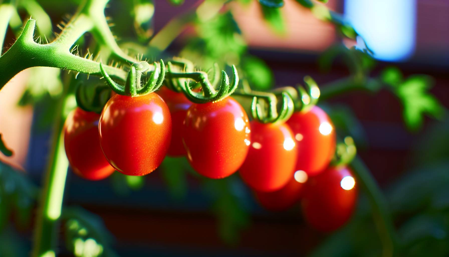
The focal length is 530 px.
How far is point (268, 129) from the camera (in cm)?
22.6
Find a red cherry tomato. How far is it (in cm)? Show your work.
Position in the image: (216, 137)
Edge pixels: (213, 178), (219, 101)
Span in pixels = sqrt((219 - 213)**2 + (178 - 101)**2) = 77 px
Real span ~ 2.9 cm
Distance from the camera = focal length * real span / span in pixels = 530 * 2.9 / 77 = 20.0 cm
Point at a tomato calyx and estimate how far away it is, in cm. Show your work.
Position in the image: (206, 84)
Edge pixels: (170, 78), (236, 87)
Span in pixels = sqrt((236 - 170)**2 + (87 - 78)**2) = 67 px
Real span ~ 2.4 cm
Distance from the camera = focal length * real span / span in pixels = 530 * 2.4 / 67 = 19.0 cm
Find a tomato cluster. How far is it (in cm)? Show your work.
Position in the image: (217, 150)
Edge pixels: (66, 121), (351, 177)
Span in pixels = sqrt((351 - 66)**2 + (177 - 121)**2) = 290 px
Real span ~ 11.7 cm
Distance from the camera = focal length * real span / span in pixels = 530 * 11.7 / 290 = 21.4 cm
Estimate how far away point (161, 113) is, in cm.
18.6
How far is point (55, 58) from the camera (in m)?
0.173
